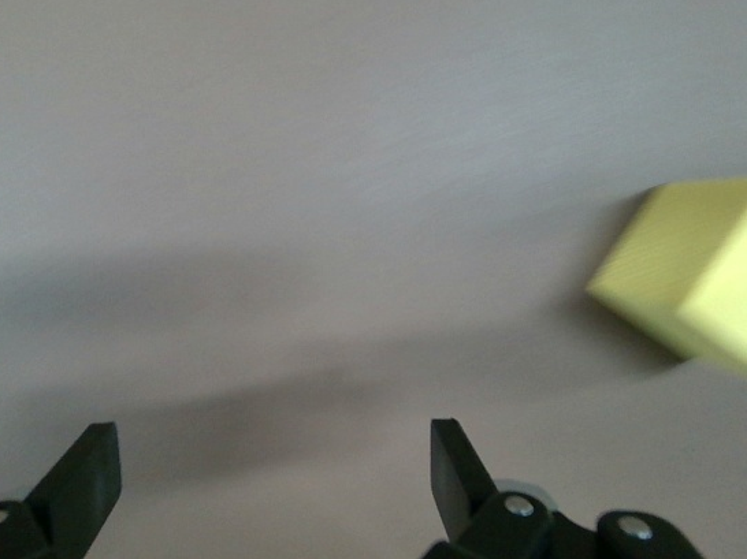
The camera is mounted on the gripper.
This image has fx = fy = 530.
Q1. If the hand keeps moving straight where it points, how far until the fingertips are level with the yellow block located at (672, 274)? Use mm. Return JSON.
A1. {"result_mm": 41}

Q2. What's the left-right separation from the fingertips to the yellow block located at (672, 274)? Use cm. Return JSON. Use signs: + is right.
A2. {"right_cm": 14.9}

